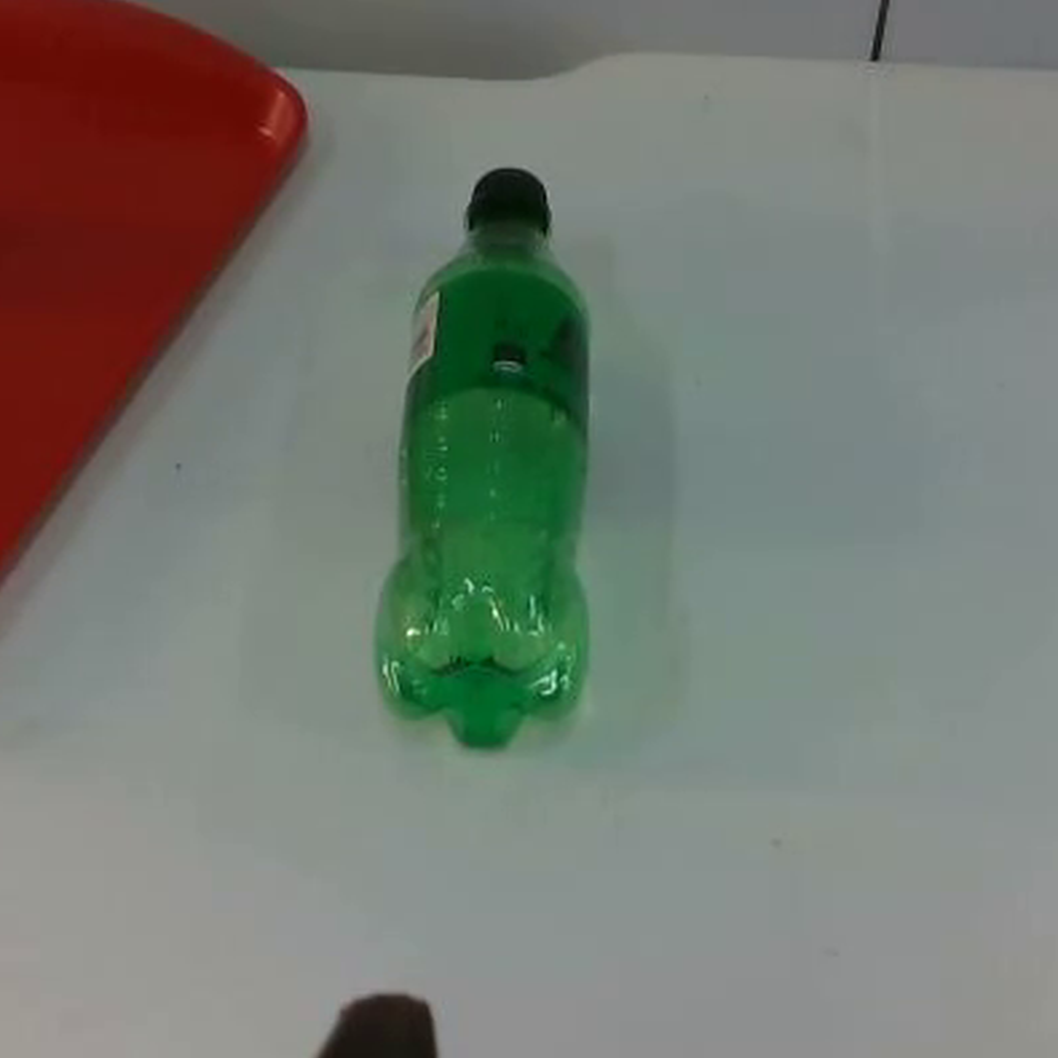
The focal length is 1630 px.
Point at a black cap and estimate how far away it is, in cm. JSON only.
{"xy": [507, 196], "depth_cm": 59.5}
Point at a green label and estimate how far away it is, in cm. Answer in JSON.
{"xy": [502, 325], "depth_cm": 51.6}
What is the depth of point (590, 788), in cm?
47.4
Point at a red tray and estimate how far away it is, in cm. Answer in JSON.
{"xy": [68, 156], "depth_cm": 67.7}
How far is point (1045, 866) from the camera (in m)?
0.455
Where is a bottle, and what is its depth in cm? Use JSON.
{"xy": [486, 614], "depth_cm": 45.0}
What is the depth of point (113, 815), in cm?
46.9
